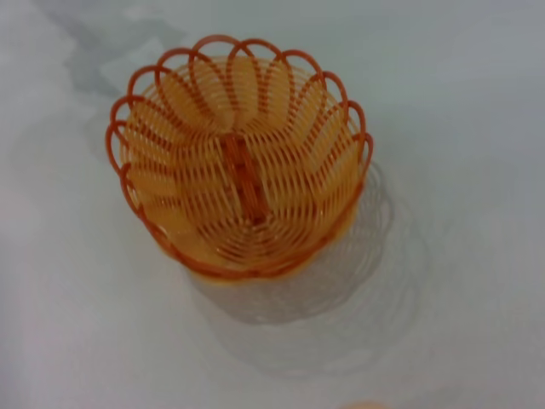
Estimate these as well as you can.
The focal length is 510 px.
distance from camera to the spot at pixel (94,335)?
around 0.271 meters
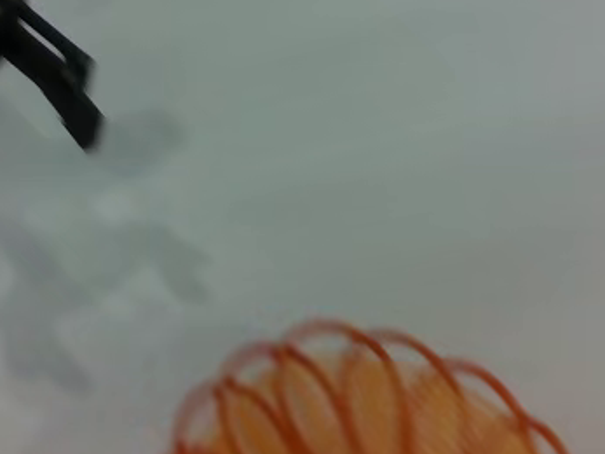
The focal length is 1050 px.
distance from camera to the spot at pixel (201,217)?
around 0.543 meters
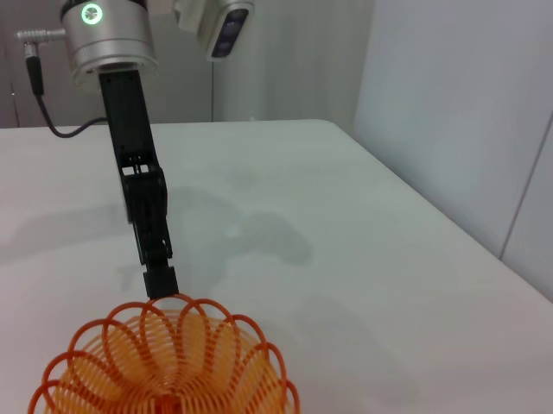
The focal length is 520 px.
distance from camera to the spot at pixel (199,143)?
around 0.736 meters
